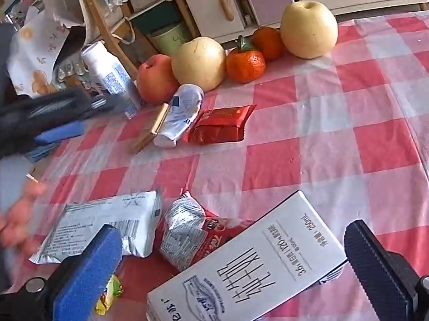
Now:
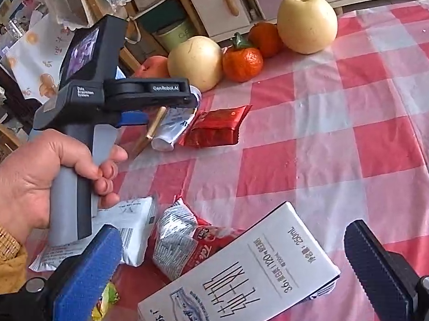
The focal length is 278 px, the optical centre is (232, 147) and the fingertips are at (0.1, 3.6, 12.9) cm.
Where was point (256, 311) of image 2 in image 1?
[271, 295]
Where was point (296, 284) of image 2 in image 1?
[310, 267]
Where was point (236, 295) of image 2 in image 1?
[251, 280]
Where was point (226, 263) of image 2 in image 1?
[240, 250]
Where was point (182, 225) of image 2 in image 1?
[190, 216]
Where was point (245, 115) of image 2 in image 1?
[249, 113]
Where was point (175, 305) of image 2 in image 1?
[188, 293]
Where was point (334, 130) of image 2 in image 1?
[336, 130]
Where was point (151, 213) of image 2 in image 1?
[156, 206]
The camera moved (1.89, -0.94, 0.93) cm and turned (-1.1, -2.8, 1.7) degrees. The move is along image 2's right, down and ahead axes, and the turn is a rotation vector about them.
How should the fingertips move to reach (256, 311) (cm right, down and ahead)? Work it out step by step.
Match in image 1: (271, 295)
Lens distortion: significant, but it mostly cancels in the depth
With the camera's turn undone = (271, 295) rotated by (1.1, 2.8, -1.7) degrees = (289, 288)
Disparity in x = 289 - 256 = 33 px
Pixels from centre = 289 - 232 = 57 px
Depth = (focal length * move right - pixels from centre * move ahead) / disparity = (278 * 1.89 - 57 * 0.93) / 33 = (525.42 - 53.01) / 33 = 472.41 / 33 = 14.3 cm
Right of the camera: about 1.4 cm
Down from the camera: about 9.6 cm
Offset = (right, down, depth) - fingertips = (1.4, 9.6, 14.3) - (0.1, 3.6, 12.9) = (1.3, 6.0, 1.4) cm
Between the fingers? no
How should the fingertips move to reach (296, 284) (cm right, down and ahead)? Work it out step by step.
Match in image 1: (310, 267)
Lens distortion: significant, but it mostly cancels in the depth
With the camera's turn undone = (310, 267) rotated by (1.1, 2.8, -1.7) degrees = (328, 260)
Disparity in x = 328 - 296 = 32 px
Pixels from centre = 328 - 232 = 96 px
Depth = (focal length * move right - pixels from centre * move ahead) / disparity = (278 * 1.89 - 96 * 0.93) / 32 = (525.42 - 89.28) / 32 = 436.14 / 32 = 13.6 cm
Right of the camera: about 3.5 cm
Down from the camera: about 7.5 cm
Offset = (right, down, depth) - fingertips = (3.5, 7.5, 13.6) - (0.1, 3.6, 12.9) = (3.4, 3.9, 0.7) cm
Between the fingers? no
